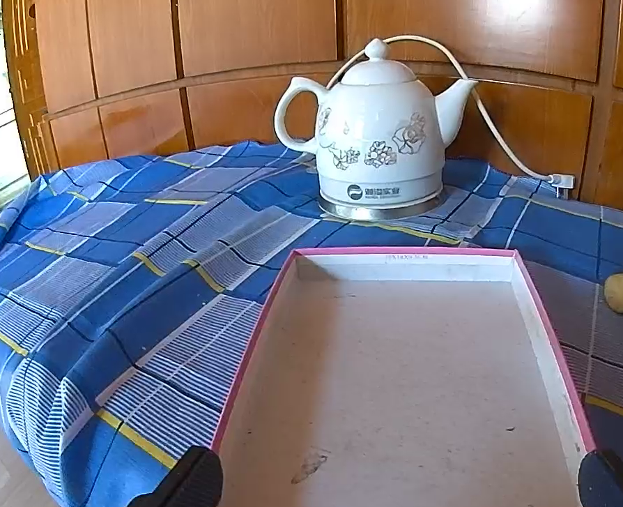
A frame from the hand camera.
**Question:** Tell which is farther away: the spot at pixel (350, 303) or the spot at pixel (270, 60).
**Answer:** The spot at pixel (270, 60)

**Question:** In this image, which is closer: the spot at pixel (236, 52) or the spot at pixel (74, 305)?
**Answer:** The spot at pixel (74, 305)

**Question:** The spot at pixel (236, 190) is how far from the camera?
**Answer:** 55 cm

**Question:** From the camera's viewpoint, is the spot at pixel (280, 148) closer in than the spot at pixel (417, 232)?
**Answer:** No

